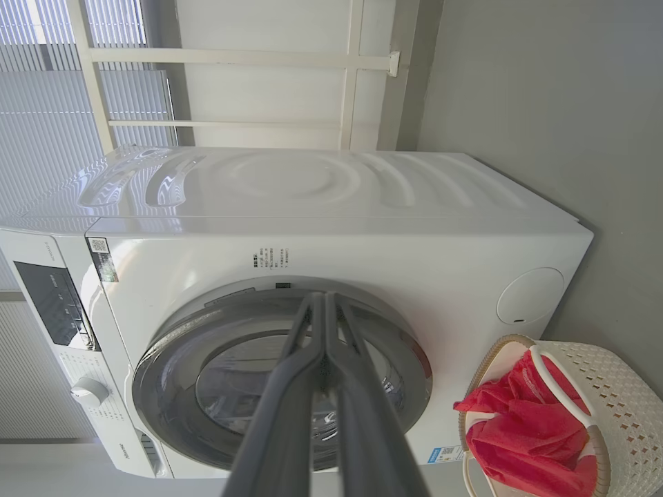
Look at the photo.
(1) In this picture, how far from the camera is the spot at pixel <231, 411>? No need to be exact.
Solution: 58 cm.
(2) How far is the spot at pixel <43, 181> from me, looking through this camera? No need to be exact.
Solution: 109 cm.
(3) Tell me how far into the scene the spot at pixel <628, 161> sits, measured from the camera. No need to be exact.
Solution: 42 cm.
(4) Can you tell how far the spot at pixel <320, 54> is from the camera? No need to be exact.
Solution: 97 cm.
(5) how far away is the spot at pixel <594, 57> from the camera in this shot
No need to be exact.
Solution: 46 cm.
(6) how far away is the spot at pixel <588, 240> from the camera in this shot
No need to be exact.
Solution: 46 cm.
(7) What depth does the camera see the spot at pixel <418, 208> at? No need to be exact.
Solution: 50 cm.
(8) How far is the spot at pixel <418, 208> away from the spot at pixel <320, 54>? No need to be exact.
Solution: 70 cm.
